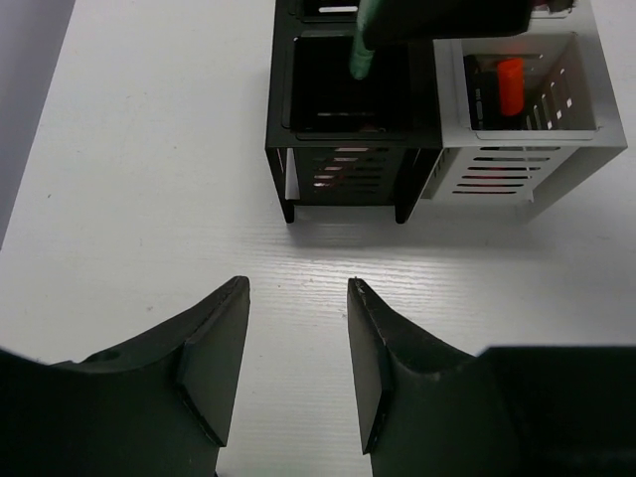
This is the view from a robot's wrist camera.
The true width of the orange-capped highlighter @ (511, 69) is 0.017 meters.
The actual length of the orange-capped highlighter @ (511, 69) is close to 0.037 meters.
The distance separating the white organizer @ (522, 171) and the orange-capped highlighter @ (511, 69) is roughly 0.070 meters.
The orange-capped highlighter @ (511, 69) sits 0.262 meters from the camera.
